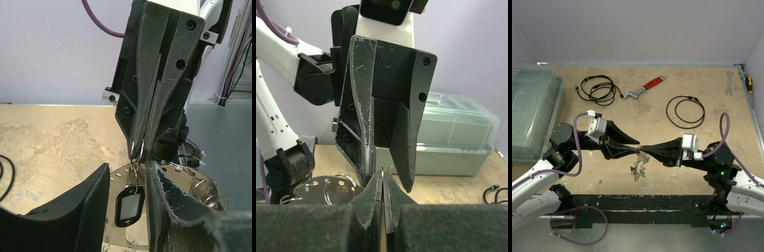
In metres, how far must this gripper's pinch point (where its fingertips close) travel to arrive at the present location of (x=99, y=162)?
0.435

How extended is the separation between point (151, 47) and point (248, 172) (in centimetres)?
51.0

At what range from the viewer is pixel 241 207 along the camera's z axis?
0.470 meters

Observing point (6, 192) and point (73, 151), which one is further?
point (73, 151)

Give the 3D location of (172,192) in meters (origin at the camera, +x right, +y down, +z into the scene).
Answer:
(0.019, 0.027, 0.092)

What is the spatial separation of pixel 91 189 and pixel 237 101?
86.1 centimetres

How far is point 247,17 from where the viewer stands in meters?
0.616

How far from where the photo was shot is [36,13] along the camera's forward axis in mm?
642

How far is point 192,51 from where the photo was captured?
171 mm

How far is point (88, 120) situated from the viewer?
2.317 feet

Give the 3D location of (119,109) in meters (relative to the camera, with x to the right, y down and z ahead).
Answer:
(-0.005, -0.015, 0.203)

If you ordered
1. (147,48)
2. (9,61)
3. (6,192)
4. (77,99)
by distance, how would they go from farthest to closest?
(77,99) → (9,61) → (6,192) → (147,48)

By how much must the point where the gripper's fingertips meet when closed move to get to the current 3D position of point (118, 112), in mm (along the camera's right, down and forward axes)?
(-9, -38, 53)

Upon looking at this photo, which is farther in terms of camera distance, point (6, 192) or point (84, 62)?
point (84, 62)

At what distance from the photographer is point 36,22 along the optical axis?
0.658m

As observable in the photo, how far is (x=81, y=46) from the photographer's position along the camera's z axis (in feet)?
2.294

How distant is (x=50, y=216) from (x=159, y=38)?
149 millimetres

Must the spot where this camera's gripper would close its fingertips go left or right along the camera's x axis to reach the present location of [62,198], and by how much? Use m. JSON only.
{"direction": "left", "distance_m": 0.027}

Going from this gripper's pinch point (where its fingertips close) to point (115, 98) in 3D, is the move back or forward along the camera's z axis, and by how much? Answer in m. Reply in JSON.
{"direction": "forward", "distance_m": 0.071}

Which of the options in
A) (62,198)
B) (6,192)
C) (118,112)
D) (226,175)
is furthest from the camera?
(226,175)

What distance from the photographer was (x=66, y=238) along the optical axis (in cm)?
5.4

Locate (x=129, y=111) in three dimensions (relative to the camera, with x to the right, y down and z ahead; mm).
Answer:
(3, -13, 199)

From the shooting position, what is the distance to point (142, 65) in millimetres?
167

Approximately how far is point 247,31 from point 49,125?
647mm

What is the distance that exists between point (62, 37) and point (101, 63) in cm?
13.4

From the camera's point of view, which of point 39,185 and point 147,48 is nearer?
point 147,48

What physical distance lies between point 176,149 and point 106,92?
1.162 ft
